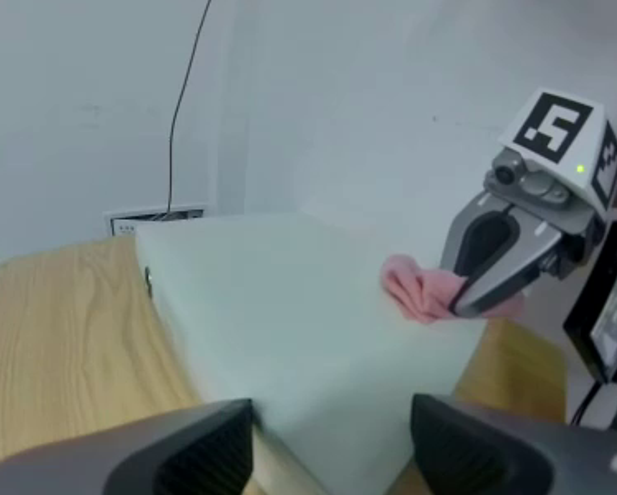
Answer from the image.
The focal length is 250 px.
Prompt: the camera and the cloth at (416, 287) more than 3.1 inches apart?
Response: yep

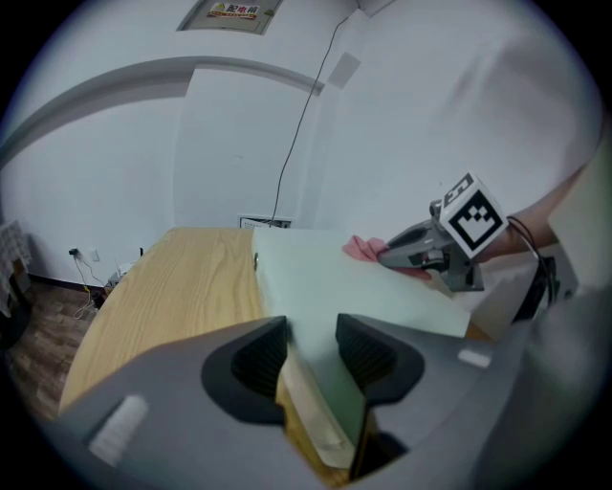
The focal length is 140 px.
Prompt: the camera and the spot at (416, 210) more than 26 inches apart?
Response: nope

